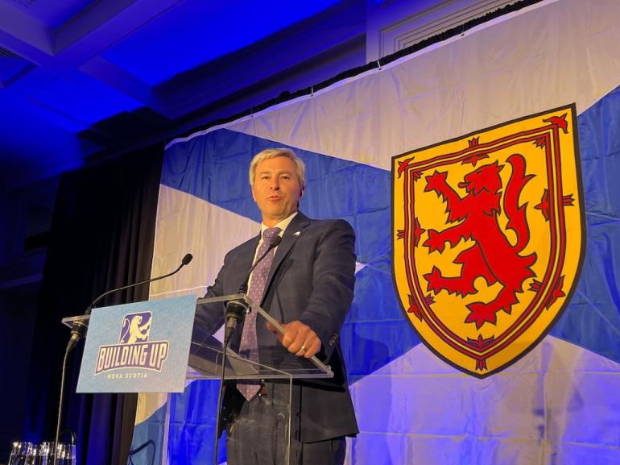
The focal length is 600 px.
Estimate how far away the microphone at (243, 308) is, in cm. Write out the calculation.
Edges: (281, 238), (224, 328)
Physical span across the line of sight ≈ 25.6 cm
Apparent span = √((281 − 224)² + (328 − 238)²) = 107 px
Depth = focal length × physical span / apparent span = 600 × 25.6 / 107 = 143.6 cm
